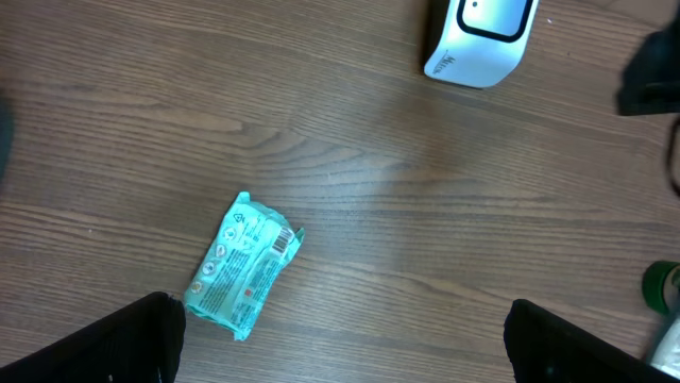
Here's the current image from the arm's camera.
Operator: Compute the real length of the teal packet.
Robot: About 11.5 cm
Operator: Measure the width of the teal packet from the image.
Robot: About 7.0 cm
